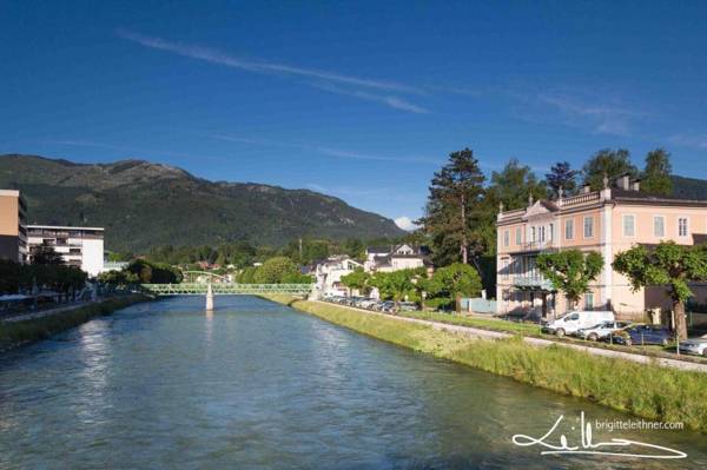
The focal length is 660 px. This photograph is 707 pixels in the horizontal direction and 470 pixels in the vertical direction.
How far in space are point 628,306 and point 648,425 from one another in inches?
1103

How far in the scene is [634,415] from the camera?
2611cm

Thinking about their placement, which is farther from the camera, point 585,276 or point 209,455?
point 585,276

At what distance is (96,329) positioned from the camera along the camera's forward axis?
72125mm

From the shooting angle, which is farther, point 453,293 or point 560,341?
point 453,293

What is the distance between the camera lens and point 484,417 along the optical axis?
27.0m

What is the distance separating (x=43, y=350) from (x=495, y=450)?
4084 cm

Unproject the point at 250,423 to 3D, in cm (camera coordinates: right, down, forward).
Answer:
(-414, 756, 2666)

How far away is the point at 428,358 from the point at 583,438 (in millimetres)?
22692

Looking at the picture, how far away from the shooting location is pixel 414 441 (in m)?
23.9

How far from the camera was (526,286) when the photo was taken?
61.0 m

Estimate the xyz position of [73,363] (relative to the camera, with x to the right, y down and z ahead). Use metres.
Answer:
(-18.67, 8.57, 44.34)

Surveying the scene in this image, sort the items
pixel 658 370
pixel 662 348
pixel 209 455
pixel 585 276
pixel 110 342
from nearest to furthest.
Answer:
pixel 209 455, pixel 658 370, pixel 662 348, pixel 585 276, pixel 110 342

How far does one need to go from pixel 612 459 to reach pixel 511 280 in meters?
46.0

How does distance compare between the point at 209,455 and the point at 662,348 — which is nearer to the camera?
the point at 209,455

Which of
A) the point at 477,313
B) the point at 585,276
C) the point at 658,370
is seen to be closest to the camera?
the point at 658,370

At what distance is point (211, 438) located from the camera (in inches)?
958

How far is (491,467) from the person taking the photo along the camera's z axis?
20.5 m

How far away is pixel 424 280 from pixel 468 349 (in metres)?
32.5

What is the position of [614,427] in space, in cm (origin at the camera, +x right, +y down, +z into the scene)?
(974, 717, 2480)

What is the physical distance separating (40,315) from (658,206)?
2335 inches

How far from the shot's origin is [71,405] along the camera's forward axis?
3009 centimetres

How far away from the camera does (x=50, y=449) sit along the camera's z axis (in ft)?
75.4
